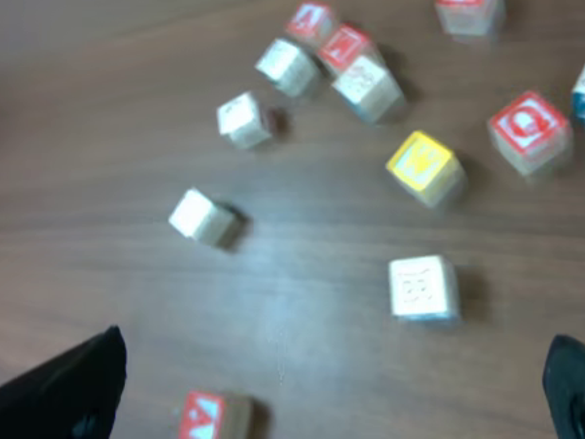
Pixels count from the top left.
Is the list [the white cube at (424, 286), the red-faced cube at (532, 130)] already sorted by image x from largest to smallest, with x growing rightward?
[1] no
[2] yes
1
If you convert top-origin pixel y to y-up coordinates using y' = height - y, which has the smaller y', the yellow cube at (424, 165) or the white cube at (424, 286)?
[1] the white cube
[2] the yellow cube
1
If the red-faced cube at (532, 130) were moved to the other side of the yellow cube at (424, 165), which way would it travel in the picture, right or left?
[1] right
[2] left
2
Treating the picture as a map oriented with south at the top, which is further south: the white cube at (424, 286) or the red-faced cube at (532, 130)?
[1] the red-faced cube
[2] the white cube
1
Would a small move of the gripper to the camera's left take it farther from the white cube at (424, 286)?
[1] yes
[2] no
1
